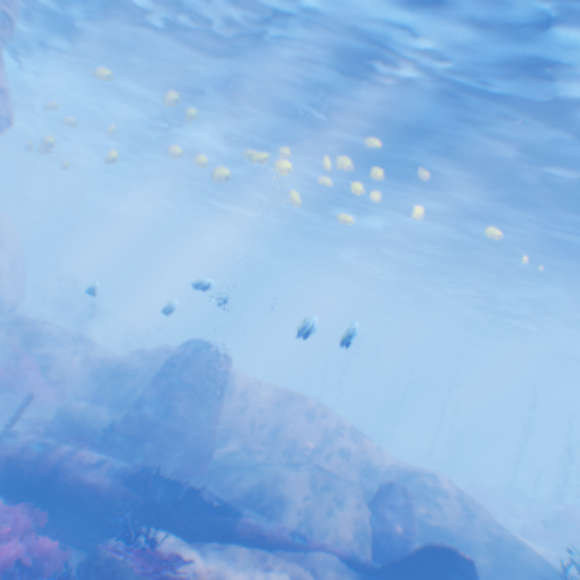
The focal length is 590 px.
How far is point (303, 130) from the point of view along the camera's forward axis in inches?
905

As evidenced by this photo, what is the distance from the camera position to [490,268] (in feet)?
107

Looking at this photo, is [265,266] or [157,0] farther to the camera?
[265,266]

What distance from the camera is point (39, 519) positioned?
1251 cm

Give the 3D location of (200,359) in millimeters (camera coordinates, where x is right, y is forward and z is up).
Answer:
(-2703, 18156, -2097)

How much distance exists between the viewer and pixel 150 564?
9.47m

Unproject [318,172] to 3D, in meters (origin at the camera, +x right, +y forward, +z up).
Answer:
(1.38, 27.45, 5.49)

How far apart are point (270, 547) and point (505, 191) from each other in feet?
50.2

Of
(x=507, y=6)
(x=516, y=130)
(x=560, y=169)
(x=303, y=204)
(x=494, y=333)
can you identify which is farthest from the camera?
(x=494, y=333)

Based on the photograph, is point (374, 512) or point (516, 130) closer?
point (374, 512)

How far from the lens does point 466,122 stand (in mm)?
17519

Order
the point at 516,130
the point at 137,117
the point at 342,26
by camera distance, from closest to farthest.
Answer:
the point at 342,26
the point at 516,130
the point at 137,117

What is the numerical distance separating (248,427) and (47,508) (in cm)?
689

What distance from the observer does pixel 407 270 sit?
41.4 metres

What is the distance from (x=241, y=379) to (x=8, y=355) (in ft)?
27.2

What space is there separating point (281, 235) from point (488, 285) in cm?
1655

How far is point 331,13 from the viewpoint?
48.2 ft

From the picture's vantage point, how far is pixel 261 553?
11898 mm

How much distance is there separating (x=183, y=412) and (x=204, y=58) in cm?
1181

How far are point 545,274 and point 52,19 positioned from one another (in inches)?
980

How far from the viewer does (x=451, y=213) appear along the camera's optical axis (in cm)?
2603

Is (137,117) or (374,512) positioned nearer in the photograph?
(374,512)

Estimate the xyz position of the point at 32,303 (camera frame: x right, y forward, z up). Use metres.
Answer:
(-22.08, 51.55, -1.14)
